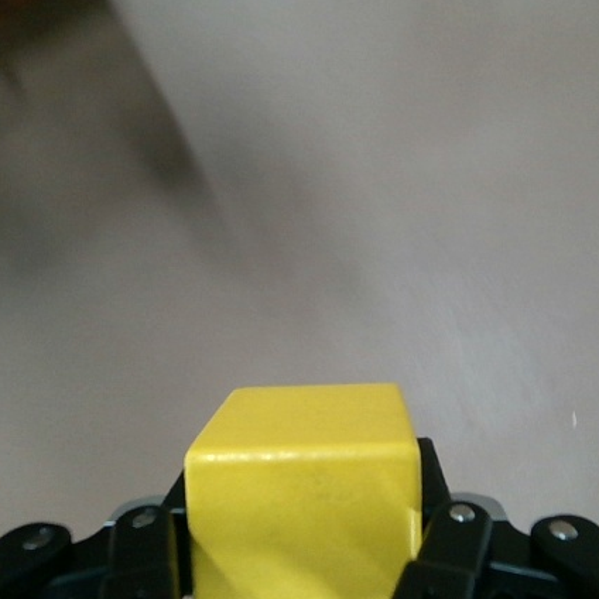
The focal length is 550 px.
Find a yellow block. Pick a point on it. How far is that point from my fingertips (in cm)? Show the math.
Where the fingertips would meet: pixel (316, 464), depth ≈ 16.4 cm
Yellow block: pixel (303, 475), depth ≈ 11.8 cm
Ahead = object depth − fingertip depth = 11.8 − 16.4 = -4.6 cm
Right of the fingertips ≈ 0.0 cm
Down from the fingertips ≈ -1.4 cm
Distance = √(ahead² + right² + down²) = √((-4.6)² + 0.0² + (-1.4)²) = 4.8 cm
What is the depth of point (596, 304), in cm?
39.8
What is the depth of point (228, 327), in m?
0.40
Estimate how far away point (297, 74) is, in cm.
39.2
